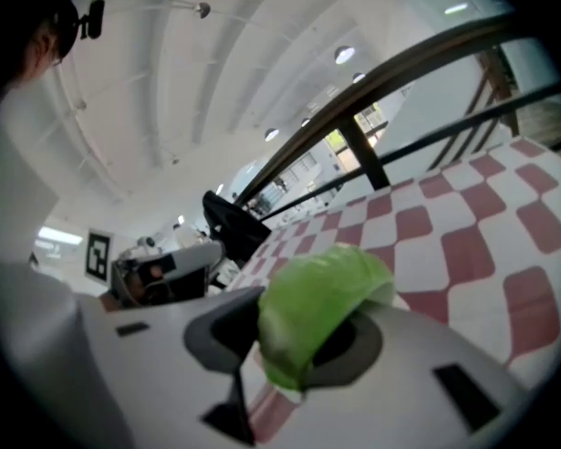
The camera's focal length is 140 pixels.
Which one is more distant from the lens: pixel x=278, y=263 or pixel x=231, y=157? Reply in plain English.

My answer is pixel x=231, y=157.

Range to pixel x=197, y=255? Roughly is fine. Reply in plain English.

Roughly 17 cm from the viewpoint.

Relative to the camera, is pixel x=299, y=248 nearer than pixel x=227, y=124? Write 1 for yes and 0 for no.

1

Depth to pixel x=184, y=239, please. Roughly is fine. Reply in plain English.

Roughly 257 cm.

